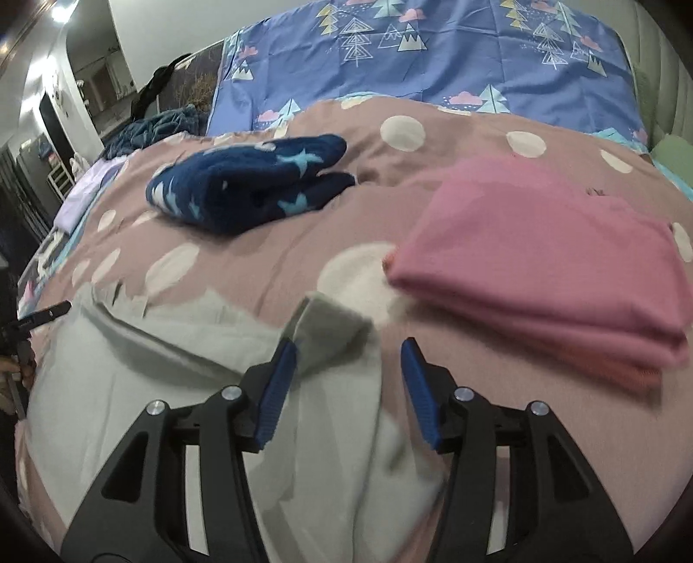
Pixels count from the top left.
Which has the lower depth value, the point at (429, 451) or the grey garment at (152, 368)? point at (429, 451)
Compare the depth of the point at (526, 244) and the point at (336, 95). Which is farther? point at (336, 95)
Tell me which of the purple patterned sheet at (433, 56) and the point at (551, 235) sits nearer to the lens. point at (551, 235)
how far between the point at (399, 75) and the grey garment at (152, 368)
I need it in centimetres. 79.9
